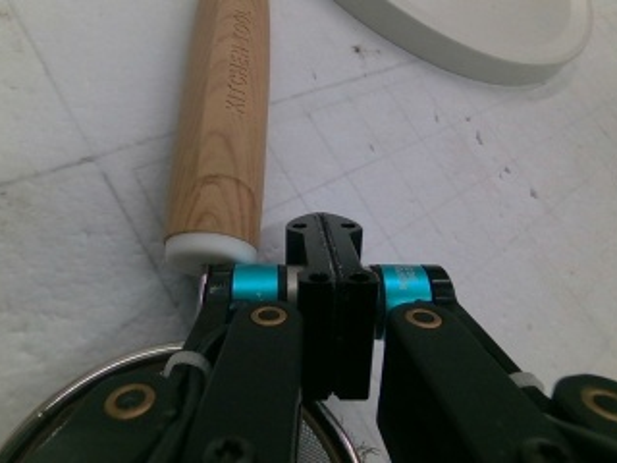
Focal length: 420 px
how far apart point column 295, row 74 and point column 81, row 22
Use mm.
66

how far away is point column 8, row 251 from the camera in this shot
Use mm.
85

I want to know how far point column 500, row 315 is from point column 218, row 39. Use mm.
121

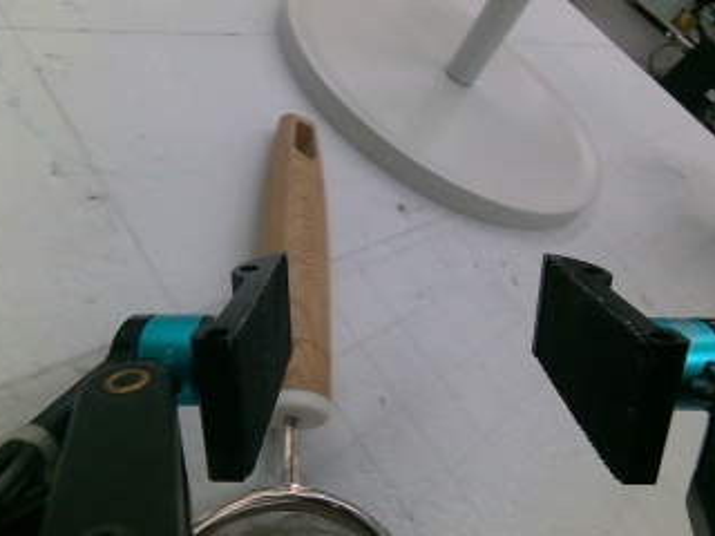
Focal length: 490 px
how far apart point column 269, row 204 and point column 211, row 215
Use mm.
20

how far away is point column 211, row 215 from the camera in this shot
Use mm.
164

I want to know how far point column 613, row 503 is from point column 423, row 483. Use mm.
77

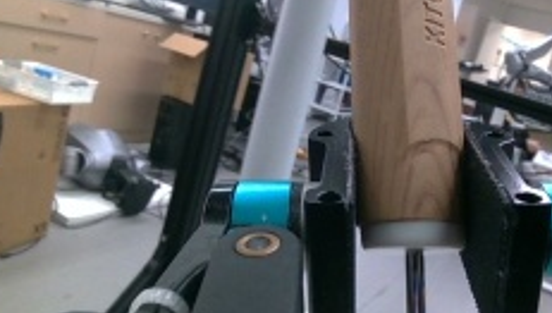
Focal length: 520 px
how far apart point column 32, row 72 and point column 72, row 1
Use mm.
1063

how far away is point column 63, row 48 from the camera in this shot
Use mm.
2812

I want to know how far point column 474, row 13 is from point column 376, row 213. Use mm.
5506

